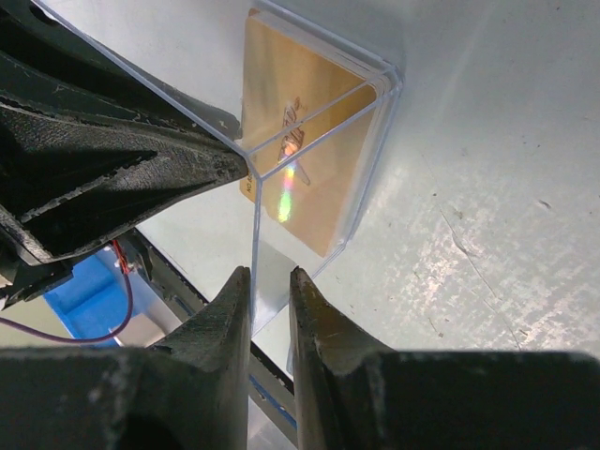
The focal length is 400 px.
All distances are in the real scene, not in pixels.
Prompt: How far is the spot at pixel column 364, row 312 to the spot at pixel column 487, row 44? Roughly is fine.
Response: 14 cm.

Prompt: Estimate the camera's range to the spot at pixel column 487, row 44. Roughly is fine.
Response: 10 cm.

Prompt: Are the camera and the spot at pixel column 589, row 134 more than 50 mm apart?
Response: Yes.

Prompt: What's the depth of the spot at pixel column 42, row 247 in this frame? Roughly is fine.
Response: 14 cm.

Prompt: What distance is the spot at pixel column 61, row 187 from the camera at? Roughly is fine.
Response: 13 cm.

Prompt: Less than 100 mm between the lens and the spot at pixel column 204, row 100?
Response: No.

